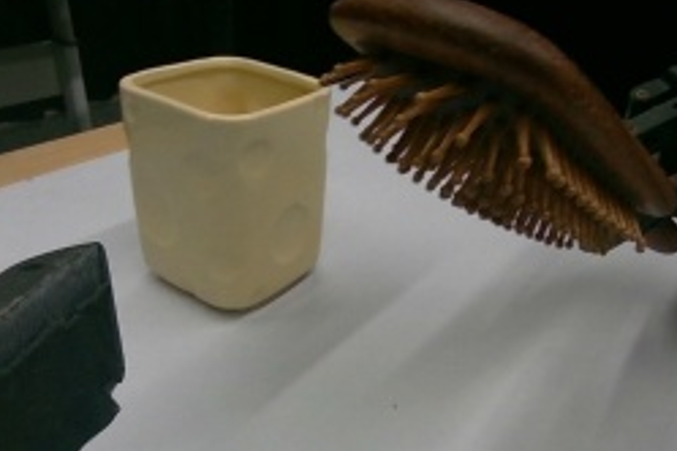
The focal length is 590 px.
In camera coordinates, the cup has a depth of 26.4 cm.
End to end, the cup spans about 13.9 cm.
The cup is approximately 9.8 cm in width.
